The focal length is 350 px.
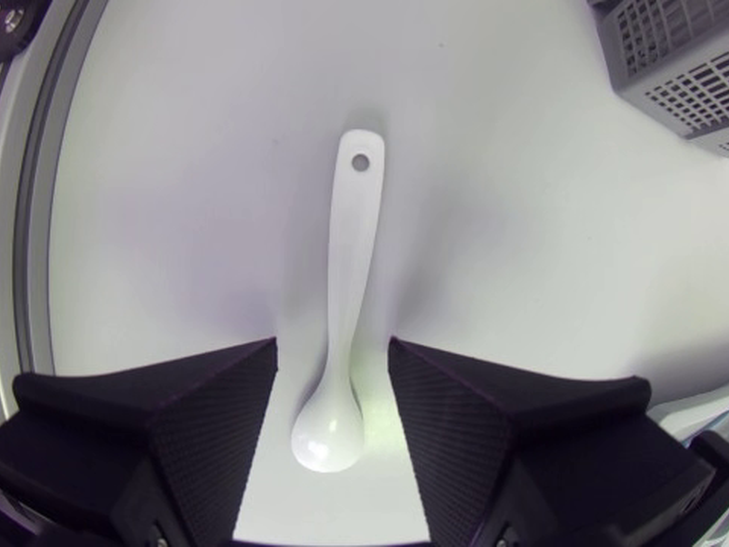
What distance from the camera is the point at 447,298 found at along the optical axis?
12.6cm

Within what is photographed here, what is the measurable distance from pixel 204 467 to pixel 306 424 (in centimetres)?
5.5

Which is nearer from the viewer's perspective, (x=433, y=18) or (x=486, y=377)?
(x=486, y=377)

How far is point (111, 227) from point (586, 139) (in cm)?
21.3

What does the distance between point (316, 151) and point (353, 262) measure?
4.2cm

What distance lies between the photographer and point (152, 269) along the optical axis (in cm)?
11.7

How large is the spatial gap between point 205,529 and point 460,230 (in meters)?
0.128

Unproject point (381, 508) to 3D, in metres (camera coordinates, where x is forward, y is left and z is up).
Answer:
(0.130, -0.010, -0.106)

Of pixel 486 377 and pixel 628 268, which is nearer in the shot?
pixel 486 377

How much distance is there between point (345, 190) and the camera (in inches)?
4.73

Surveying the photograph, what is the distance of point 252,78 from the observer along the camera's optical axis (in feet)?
0.377

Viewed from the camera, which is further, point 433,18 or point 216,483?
point 433,18

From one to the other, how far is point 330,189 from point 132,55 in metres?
0.118

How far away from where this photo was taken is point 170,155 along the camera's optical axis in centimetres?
11.5

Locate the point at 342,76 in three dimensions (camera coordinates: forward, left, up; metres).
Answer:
(0.117, 0.007, 0.075)

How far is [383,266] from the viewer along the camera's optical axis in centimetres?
12.3

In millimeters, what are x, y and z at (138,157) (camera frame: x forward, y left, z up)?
(113, 92, 47)

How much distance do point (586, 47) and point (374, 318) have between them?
0.576 feet

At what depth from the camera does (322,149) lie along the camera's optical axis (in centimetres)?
11.9

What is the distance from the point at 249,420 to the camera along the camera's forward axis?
100mm

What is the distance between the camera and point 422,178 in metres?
0.122
